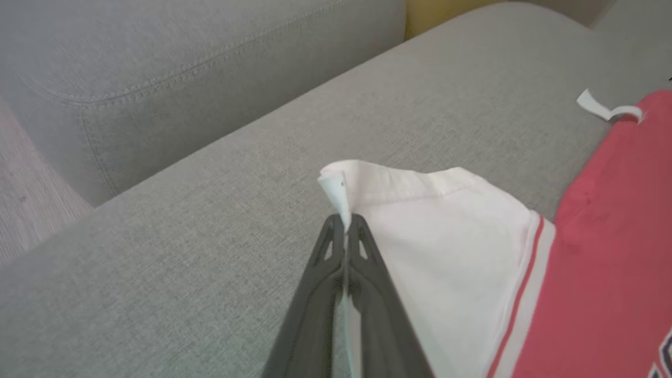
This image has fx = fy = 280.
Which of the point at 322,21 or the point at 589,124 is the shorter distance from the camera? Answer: The point at 589,124.
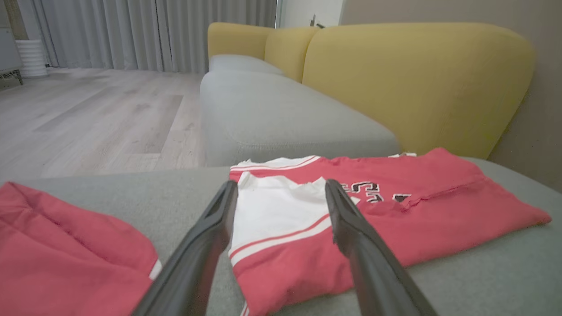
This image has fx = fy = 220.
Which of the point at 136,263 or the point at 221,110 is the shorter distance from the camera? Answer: The point at 136,263.
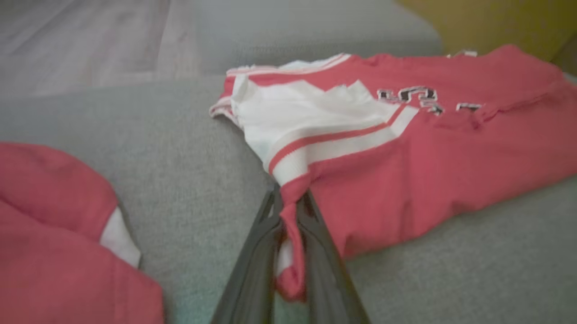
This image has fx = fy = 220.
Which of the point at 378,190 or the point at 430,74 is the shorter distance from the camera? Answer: The point at 378,190.
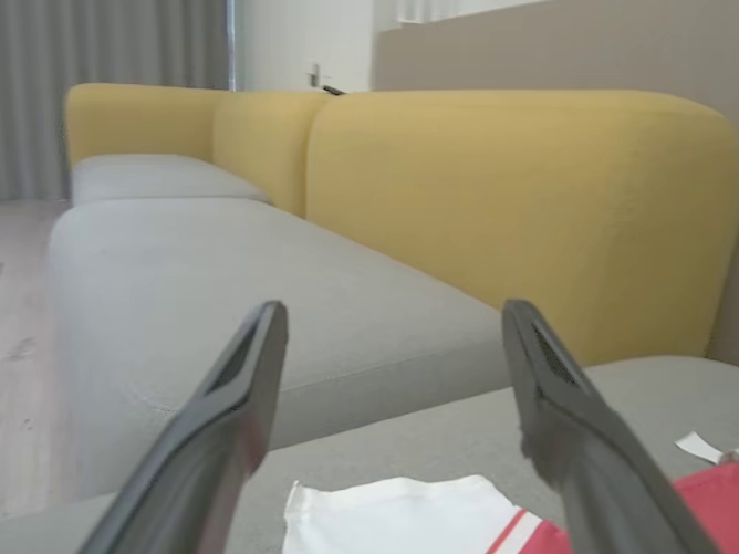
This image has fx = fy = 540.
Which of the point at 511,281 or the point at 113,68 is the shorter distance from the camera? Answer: The point at 511,281.
